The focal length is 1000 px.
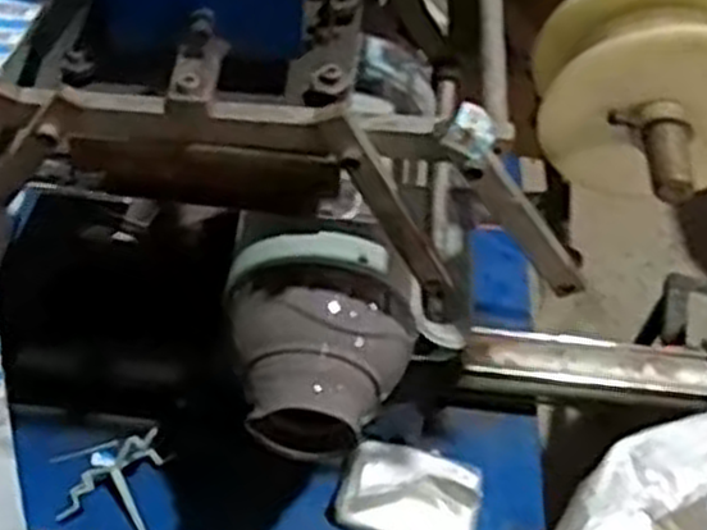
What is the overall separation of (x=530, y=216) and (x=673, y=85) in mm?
113

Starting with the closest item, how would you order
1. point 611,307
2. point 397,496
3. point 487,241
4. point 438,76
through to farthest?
point 438,76 < point 397,496 < point 487,241 < point 611,307

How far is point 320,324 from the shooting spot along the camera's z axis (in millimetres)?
740

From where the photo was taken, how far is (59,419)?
1.009m

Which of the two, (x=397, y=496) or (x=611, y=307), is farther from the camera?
(x=611, y=307)

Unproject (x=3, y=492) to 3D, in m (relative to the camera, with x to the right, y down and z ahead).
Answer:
(-0.267, 0.175, 0.746)

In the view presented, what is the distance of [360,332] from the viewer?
29.56 inches

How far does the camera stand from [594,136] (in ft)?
2.104

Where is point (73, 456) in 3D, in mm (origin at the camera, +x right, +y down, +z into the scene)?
(-279, 192, 981)

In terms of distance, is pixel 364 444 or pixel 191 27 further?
pixel 364 444

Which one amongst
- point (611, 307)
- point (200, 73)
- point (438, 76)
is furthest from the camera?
point (611, 307)

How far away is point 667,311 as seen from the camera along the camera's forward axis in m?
1.451

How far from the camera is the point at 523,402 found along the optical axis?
1.078 m

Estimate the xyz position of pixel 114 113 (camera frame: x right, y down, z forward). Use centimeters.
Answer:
(-14.6, -9.3, 60.0)

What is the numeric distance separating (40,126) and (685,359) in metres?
0.690

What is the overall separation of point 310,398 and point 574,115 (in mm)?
262

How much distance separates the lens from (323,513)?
0.962 metres

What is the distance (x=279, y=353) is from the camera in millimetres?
728

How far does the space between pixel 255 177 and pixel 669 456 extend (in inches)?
12.95

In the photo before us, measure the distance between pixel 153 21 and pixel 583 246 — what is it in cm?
151.7

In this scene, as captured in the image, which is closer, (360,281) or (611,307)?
(360,281)

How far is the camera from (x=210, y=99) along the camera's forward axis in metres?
0.591

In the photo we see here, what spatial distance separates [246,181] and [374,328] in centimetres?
14.7
